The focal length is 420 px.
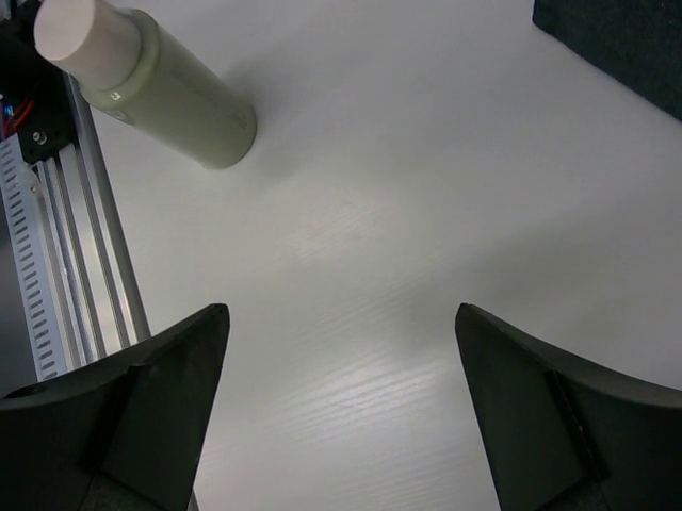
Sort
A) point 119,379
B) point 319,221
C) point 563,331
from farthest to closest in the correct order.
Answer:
1. point 319,221
2. point 563,331
3. point 119,379

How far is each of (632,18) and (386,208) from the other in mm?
186

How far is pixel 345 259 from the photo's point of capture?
0.33 m

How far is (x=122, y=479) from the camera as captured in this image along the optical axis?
0.267ft

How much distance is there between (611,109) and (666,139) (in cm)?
3.9

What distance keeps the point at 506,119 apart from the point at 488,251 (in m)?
0.10

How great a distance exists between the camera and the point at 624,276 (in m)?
0.26

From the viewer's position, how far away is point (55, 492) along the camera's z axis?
66 mm

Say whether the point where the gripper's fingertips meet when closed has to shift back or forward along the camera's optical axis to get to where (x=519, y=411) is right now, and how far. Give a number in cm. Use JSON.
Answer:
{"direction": "back", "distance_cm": 5.3}

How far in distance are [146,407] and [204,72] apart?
0.27 m

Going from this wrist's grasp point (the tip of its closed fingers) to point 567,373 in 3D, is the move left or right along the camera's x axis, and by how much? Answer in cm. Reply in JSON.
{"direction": "right", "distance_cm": 4.7}

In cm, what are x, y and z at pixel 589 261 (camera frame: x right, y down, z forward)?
(16.0, 0.1, 27.1)

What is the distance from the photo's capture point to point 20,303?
16.99 inches

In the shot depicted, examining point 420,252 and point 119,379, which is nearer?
point 119,379

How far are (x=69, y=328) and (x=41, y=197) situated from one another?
0.492 ft

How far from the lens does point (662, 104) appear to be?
260 millimetres

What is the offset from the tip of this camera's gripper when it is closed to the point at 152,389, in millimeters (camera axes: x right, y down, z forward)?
(-42, 10, -55)

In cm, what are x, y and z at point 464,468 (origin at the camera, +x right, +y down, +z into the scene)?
(8.0, 14.1, 27.8)

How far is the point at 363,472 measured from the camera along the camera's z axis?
0.982ft

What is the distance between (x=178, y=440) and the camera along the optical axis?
10.8 centimetres

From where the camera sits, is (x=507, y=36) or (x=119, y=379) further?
(x=507, y=36)

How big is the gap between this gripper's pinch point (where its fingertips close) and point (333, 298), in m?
0.17

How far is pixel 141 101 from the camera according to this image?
0.26 m

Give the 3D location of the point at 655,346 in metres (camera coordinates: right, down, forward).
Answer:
(0.190, 0.053, 0.253)

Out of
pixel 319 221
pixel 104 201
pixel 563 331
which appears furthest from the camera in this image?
pixel 104 201

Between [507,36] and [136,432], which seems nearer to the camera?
[136,432]

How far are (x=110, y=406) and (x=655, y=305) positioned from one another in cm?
29.6
